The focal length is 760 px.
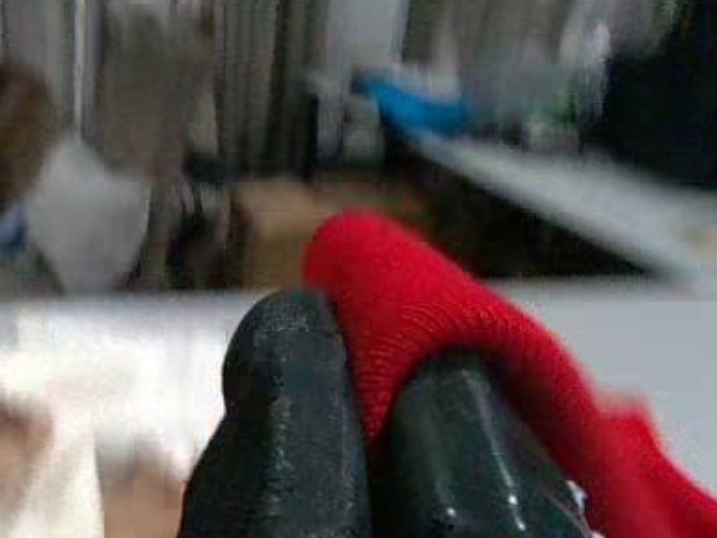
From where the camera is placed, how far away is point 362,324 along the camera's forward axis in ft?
0.254

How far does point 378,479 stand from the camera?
6.8 centimetres

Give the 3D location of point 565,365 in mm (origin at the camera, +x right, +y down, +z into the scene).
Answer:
(21, 10, 79)

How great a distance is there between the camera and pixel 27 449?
13.46 inches

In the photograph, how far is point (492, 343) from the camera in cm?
7.6

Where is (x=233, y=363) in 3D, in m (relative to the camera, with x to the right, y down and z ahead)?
(-0.013, 0.010, 0.077)

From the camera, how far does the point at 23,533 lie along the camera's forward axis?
295mm

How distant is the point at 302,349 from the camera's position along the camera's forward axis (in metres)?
0.073

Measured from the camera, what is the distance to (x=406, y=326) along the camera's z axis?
0.244 feet

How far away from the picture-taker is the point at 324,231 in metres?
0.107

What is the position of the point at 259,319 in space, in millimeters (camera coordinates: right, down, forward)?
(-11, 5, 81)

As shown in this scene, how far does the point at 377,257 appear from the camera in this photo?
0.089 meters

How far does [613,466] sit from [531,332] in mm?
19
